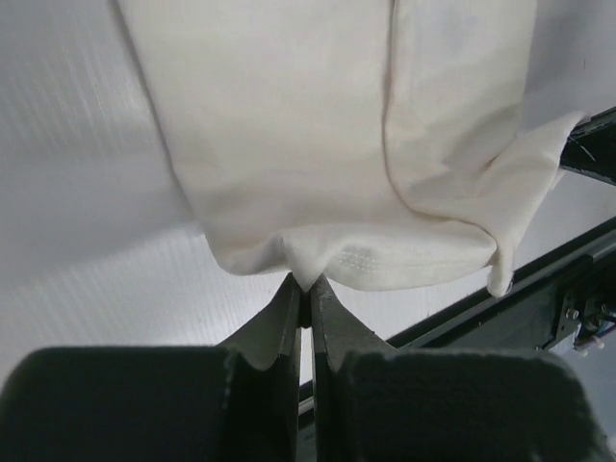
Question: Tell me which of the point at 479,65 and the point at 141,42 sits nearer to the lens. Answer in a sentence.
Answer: Between the point at 479,65 and the point at 141,42, the one closer to the camera is the point at 141,42.

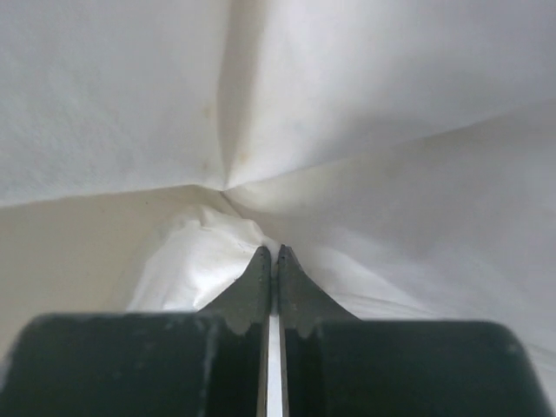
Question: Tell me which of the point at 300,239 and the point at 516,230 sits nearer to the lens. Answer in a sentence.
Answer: Between the point at 300,239 and the point at 516,230, the one closer to the camera is the point at 516,230.

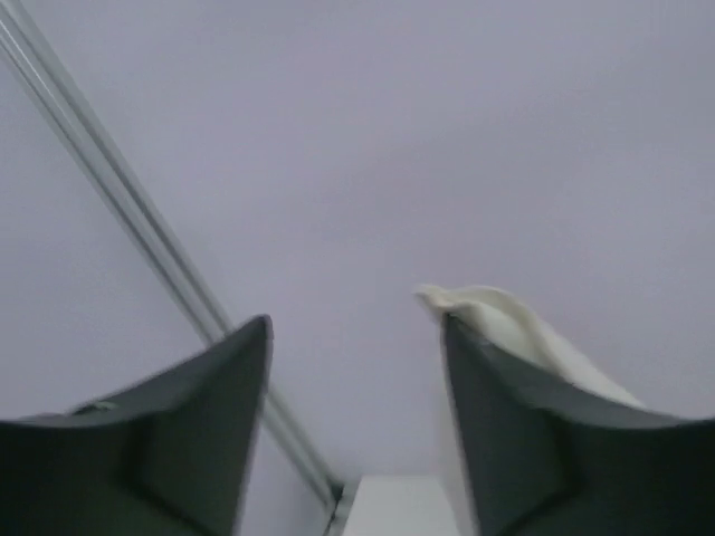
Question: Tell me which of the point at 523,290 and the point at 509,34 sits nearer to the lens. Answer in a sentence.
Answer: Between the point at 523,290 and the point at 509,34, the one closer to the camera is the point at 509,34.

